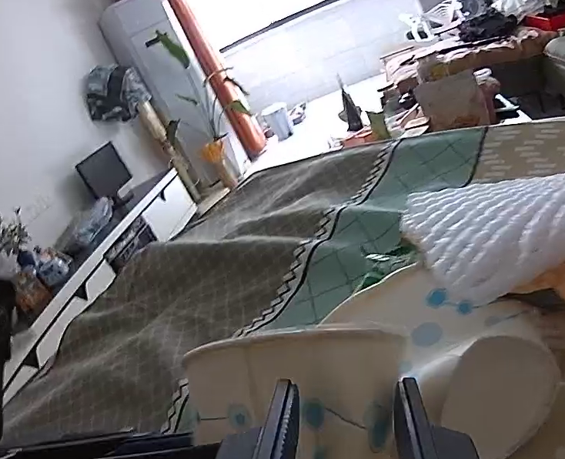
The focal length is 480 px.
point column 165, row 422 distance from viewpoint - 0.24 m.
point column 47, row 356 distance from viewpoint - 1.67 m.
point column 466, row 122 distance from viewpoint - 1.06 m.
